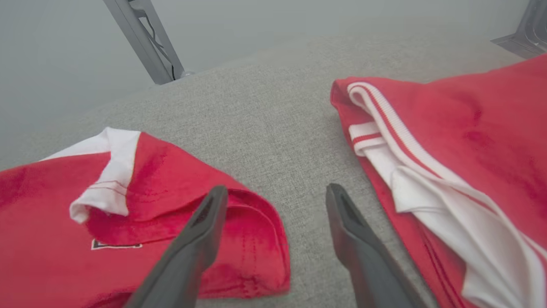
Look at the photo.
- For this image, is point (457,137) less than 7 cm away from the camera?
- no
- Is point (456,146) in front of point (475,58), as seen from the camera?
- yes
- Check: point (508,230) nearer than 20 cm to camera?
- yes
